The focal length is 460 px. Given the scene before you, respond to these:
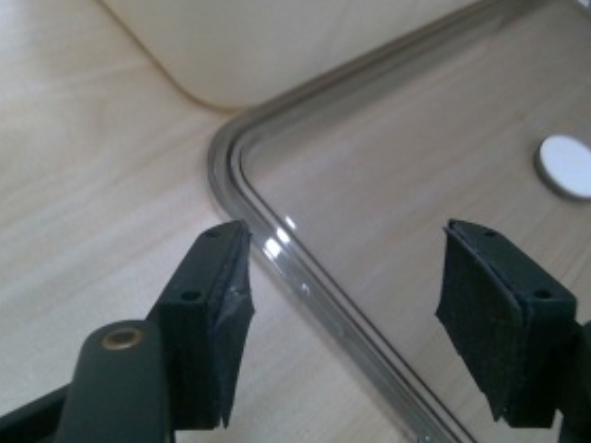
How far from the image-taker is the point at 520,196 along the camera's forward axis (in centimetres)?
20.9

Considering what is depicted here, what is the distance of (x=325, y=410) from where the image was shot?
143mm

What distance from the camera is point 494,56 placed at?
25.8 cm

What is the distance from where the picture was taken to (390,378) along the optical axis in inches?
6.04

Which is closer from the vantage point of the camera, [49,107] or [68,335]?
[68,335]

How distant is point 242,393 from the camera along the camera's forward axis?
0.460 feet

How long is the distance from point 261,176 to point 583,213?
0.154 m

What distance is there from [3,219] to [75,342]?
0.048 meters

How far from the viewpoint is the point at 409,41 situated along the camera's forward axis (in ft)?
0.799

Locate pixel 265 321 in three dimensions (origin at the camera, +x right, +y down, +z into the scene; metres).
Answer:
(-0.010, 0.033, 0.153)

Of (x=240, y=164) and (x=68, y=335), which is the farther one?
(x=240, y=164)

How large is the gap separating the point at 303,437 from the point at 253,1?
0.134 metres

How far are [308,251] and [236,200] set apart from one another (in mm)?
33

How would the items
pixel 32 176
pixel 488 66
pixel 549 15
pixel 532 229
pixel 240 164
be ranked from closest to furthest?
1. pixel 32 176
2. pixel 240 164
3. pixel 532 229
4. pixel 488 66
5. pixel 549 15

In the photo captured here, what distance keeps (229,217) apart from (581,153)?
0.177 metres

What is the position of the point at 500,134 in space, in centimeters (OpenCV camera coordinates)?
(10.2, -4.3, 22.6)

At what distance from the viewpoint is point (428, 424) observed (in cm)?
14.9

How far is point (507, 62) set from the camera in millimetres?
258

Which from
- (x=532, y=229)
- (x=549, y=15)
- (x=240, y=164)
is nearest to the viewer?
(x=240, y=164)

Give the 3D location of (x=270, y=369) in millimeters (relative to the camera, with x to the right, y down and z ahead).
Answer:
(-8, 47, 146)

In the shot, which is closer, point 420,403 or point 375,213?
point 420,403

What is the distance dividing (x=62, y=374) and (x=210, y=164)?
87 millimetres

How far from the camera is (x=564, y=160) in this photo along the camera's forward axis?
219mm
